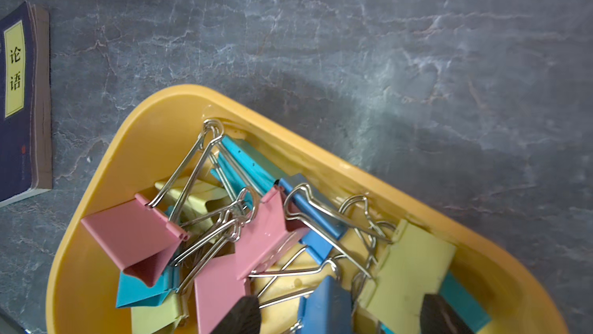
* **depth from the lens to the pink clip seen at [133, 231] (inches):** 6.1
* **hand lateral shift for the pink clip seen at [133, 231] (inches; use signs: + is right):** -4.7
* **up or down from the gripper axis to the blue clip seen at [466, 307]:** down
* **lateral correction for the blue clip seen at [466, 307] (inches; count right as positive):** 2.7
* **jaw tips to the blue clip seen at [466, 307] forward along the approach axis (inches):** 1.2
